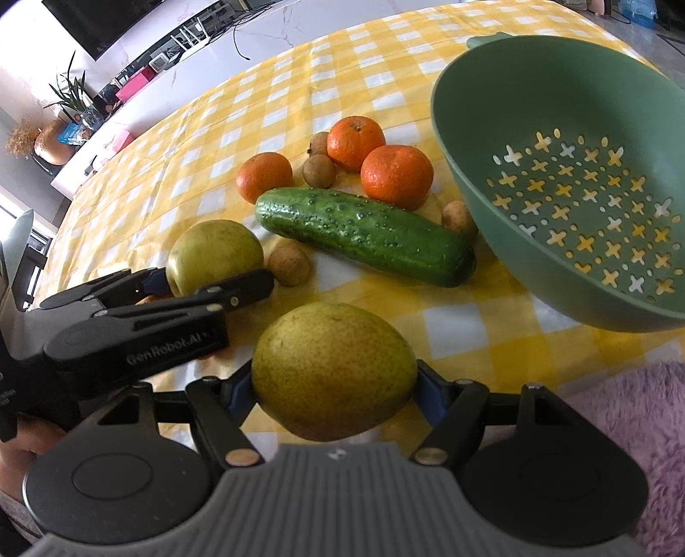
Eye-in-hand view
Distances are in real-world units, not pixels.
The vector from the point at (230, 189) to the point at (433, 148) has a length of 7.3 inches.
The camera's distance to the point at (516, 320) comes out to 5.8 inches.
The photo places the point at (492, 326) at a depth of 6.0 inches.
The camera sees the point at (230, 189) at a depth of 11.2 inches.
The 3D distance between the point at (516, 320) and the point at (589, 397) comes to 2.3 inches.
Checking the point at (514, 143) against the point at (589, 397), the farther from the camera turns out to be the point at (514, 143).
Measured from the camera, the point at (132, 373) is 4.2 inches away.
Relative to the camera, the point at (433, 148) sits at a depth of 8.5 inches.
